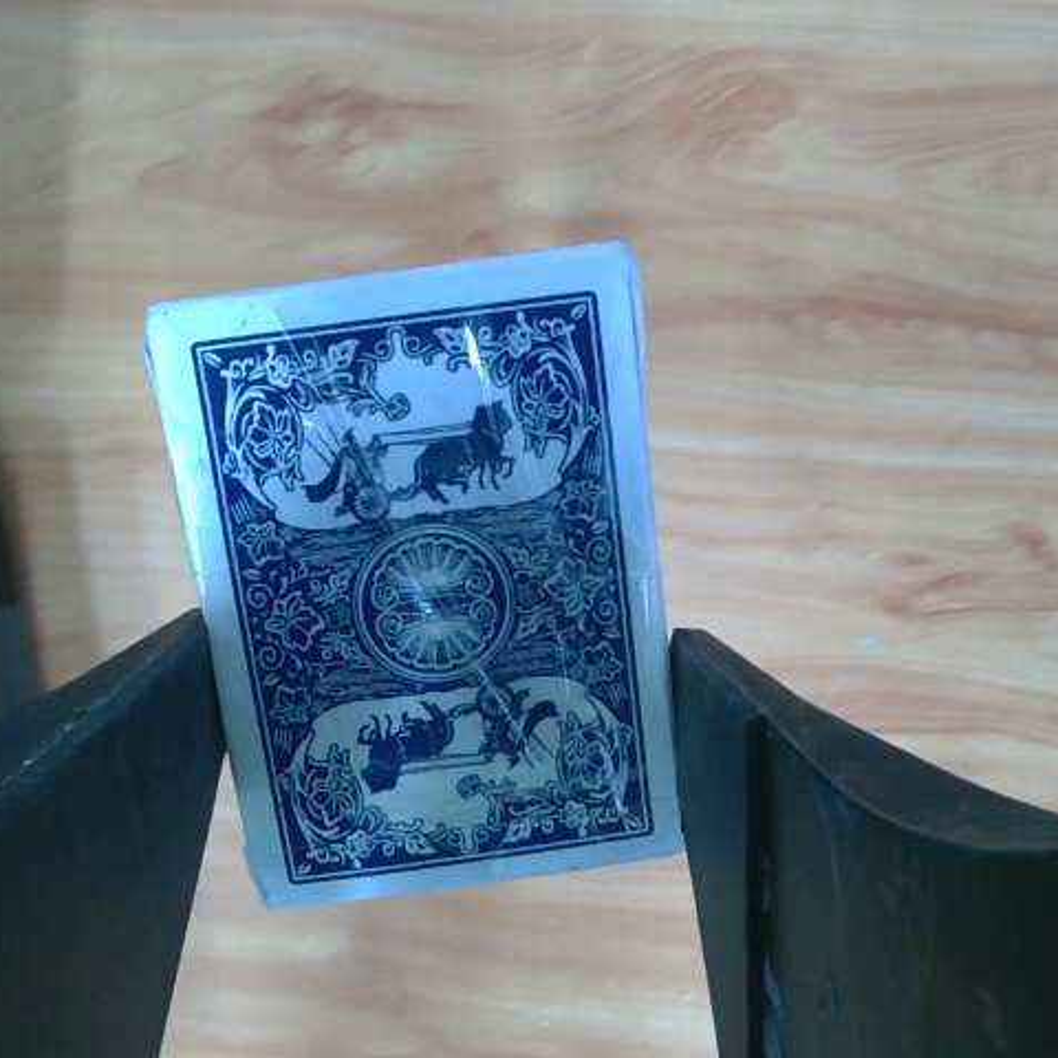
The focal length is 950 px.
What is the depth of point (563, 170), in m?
0.28
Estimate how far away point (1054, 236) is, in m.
0.27
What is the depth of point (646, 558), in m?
0.13
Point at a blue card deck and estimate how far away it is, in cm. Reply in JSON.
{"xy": [402, 408], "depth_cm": 12.9}
